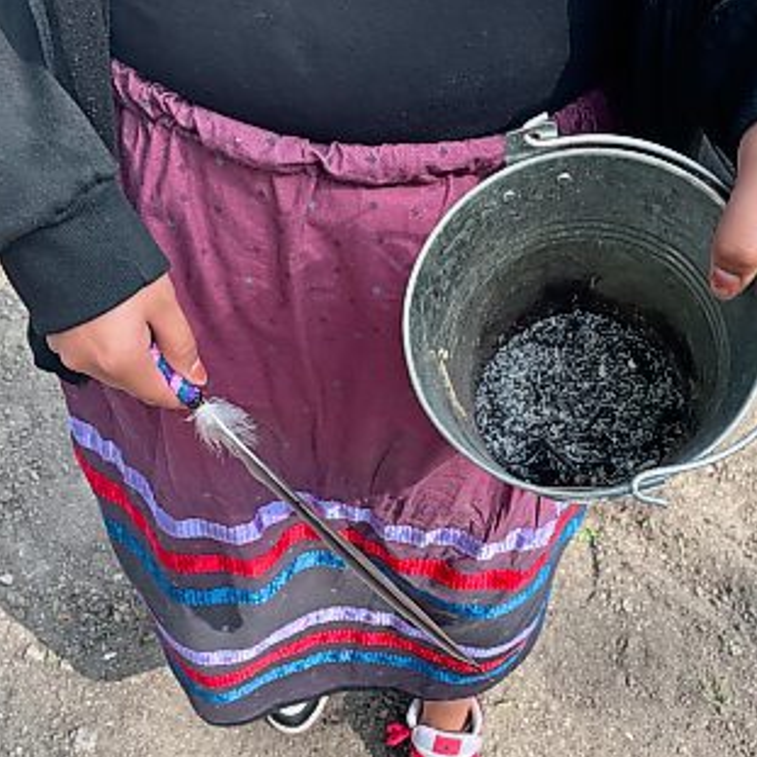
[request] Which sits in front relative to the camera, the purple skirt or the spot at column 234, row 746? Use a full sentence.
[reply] From the camera's viewpoint, the closer of the purple skirt and the spot at column 234, row 746 is the purple skirt.
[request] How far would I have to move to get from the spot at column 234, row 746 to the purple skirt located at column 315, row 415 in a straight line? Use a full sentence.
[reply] The spot at column 234, row 746 and the purple skirt located at column 315, row 415 sit about 2.3ft from each other.
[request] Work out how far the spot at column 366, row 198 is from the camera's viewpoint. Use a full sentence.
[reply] In camera coordinates, the spot at column 366, row 198 has a depth of 4.5ft.
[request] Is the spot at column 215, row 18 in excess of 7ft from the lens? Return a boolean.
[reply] False
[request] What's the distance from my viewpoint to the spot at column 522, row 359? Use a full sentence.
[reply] From the viewpoint of this photo, the spot at column 522, row 359 is 4.8ft away.
